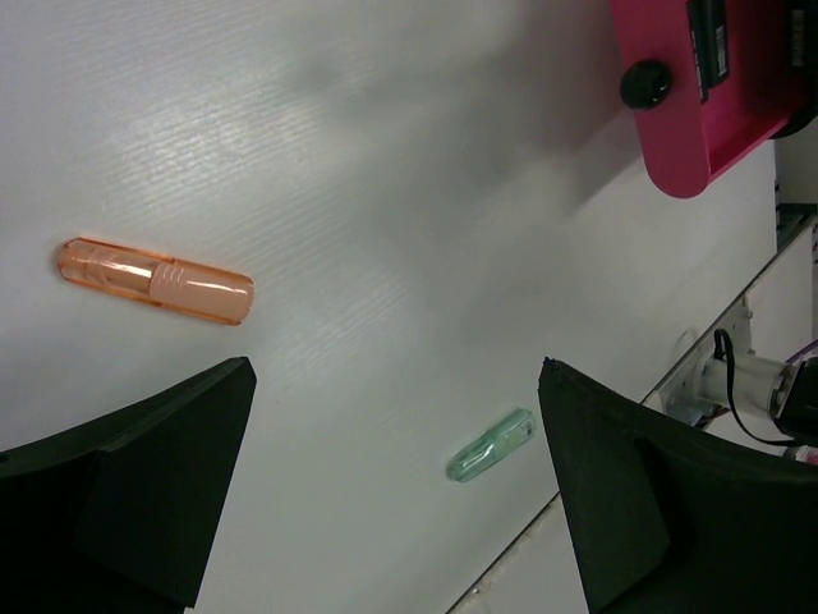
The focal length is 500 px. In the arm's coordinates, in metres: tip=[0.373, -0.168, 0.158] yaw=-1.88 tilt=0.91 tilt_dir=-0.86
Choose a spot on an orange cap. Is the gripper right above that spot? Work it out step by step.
Orange cap: pixel (183, 287)
Going straight down, the gripper lands at: (247, 313)
Error right in the image ≈ -0.034 m
Error up in the image ≈ 0.017 m
Image right, in the arm's axes = (cos(yaw), sin(yaw)) = (cos(-1.88), sin(-1.88)) = (-0.304, -0.953)
Image up, in the arm's axes = (-sin(yaw), cos(yaw)) = (0.953, -0.304)
Move = error right · image right + error up · image up = -0.034 · (-0.304, -0.953) + 0.017 · (0.953, -0.304) = (0.027, 0.027) m
Target = tip + move = (0.373, -0.168) + (0.027, 0.027) = (0.400, -0.141) m
Length of the move = √(0.027² + 0.027²) = 0.038 m
Lined up (within 0.02 m)? 0.038 ≥ 0.02, so no
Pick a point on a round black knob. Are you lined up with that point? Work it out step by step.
Round black knob: pixel (646, 82)
Going straight down, the gripper lands at: (247, 313)
Error right in the image ≈ 0.229 m
Error up in the image ≈ 0.135 m
Image right, in the arm's axes = (cos(yaw), sin(yaw)) = (cos(-1.88), sin(-1.88)) = (-0.304, -0.953)
Image up, in the arm's axes = (-sin(yaw), cos(yaw)) = (0.953, -0.304)
Move = error right · image right + error up · image up = 0.229 · (-0.304, -0.953) + 0.135 · (0.953, -0.304) = (0.059, -0.259) m
Target = tip + move = (0.373, -0.168) + (0.059, -0.259) = (0.432, -0.427) m
Length of the move = √(0.059² + (-0.259)²) = 0.266 m
Lined up (within 0.02 m)? 0.266 ≥ 0.02, so no
